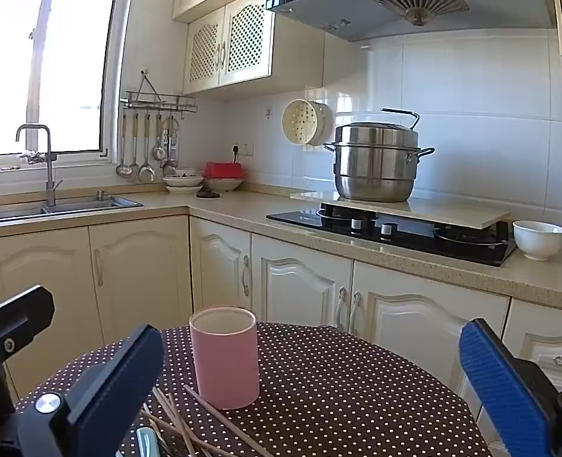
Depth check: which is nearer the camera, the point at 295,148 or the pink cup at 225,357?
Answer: The pink cup at 225,357.
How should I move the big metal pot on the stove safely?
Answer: Hold it by both side handles and keep it level, using oven mitts in case it's hot.
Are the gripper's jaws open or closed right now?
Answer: The gripper is open, with its two blue-padded jaws spread wide apart.
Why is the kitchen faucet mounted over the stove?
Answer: The faucet isn't over the stove; it's at the sink by the window on the left.
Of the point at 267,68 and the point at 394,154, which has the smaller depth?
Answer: The point at 394,154.
